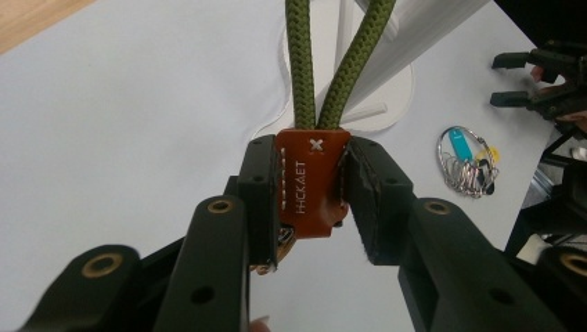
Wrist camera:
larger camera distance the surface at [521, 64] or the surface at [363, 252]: the surface at [521, 64]
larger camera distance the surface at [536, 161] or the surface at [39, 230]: the surface at [536, 161]
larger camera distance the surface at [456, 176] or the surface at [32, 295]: the surface at [456, 176]
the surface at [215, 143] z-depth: 27.2 cm
